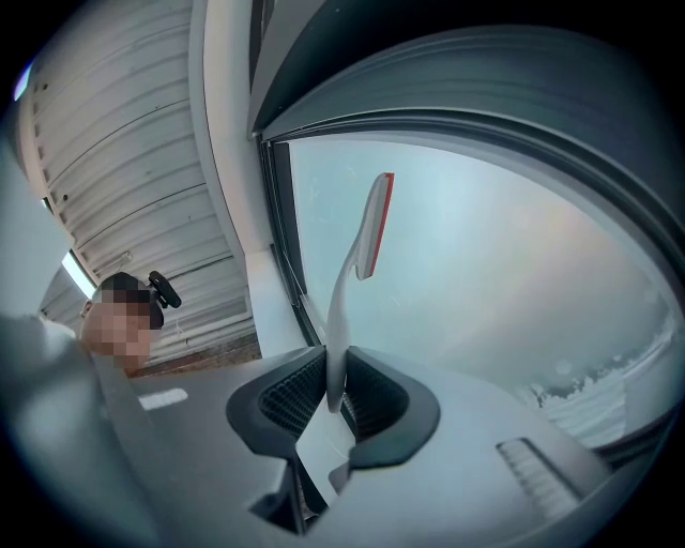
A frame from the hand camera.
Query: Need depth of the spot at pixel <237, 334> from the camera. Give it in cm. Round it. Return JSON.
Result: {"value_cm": 158}
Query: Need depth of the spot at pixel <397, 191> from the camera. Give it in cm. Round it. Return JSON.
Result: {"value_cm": 16}
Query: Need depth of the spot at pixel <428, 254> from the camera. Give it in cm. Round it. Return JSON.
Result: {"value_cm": 15}
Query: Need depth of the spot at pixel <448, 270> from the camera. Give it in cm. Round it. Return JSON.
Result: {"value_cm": 14}
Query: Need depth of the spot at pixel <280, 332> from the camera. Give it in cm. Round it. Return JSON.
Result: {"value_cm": 81}
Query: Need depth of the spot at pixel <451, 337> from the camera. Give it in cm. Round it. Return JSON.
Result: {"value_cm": 15}
